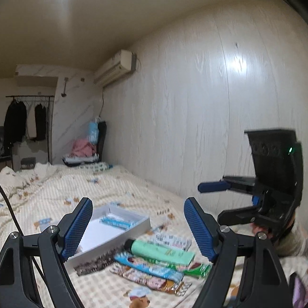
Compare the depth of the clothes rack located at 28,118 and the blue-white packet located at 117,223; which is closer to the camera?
The blue-white packet is nearer.
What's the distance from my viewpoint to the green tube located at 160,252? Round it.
Approximately 0.24 meters.
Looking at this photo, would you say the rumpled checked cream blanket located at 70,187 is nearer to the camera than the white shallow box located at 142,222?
nope
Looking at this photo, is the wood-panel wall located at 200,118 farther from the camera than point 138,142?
nope
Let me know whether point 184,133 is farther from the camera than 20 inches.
yep
